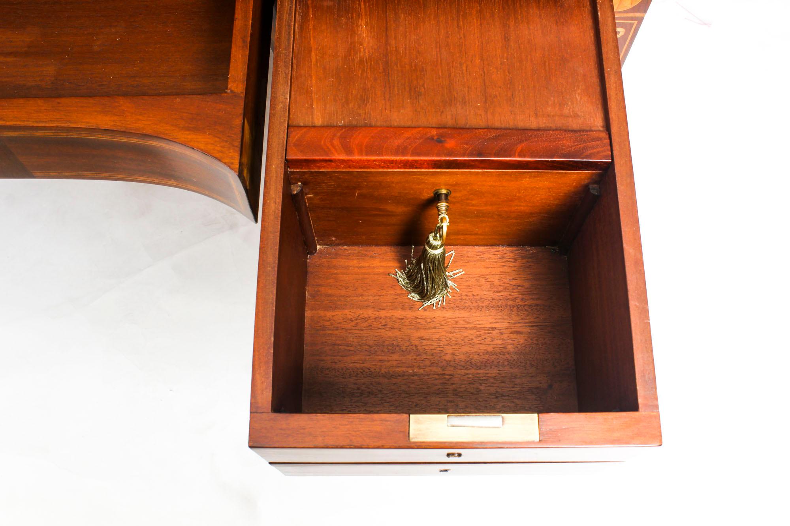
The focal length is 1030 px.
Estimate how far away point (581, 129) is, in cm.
76.6
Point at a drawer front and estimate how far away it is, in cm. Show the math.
Position in the image: (442, 455)
Opposite edges: (252, 449), (654, 449)
Size in the image = 654 - 252 = 402 px
Real size ≈ 28.0 cm
Depth = focal length * real size / size in the image = 1030 * 28.0 / 402 = 71.7 cm
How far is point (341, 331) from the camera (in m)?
0.864
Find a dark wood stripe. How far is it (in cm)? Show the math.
Position in the image: (445, 150)
Opposite edges: (289, 148), (609, 150)
Size in the image = sqrt((609 - 289)^2 + (150 - 148)^2) = 320 px
Real size ≈ 23.5 cm
Depth = focal length * real size / size in the image = 1030 * 23.5 / 320 = 75.6 cm
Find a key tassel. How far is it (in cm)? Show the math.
Position in the image: (430, 263)
Opposite edges: (421, 309), (446, 190)
Size in the image = sqrt((446 - 421)^2 + (309 - 190)^2) = 122 px
Real size ≈ 10.0 cm
Depth = focal length * real size / size in the image = 1030 * 10.0 / 122 = 84.4 cm
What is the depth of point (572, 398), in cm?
84.4
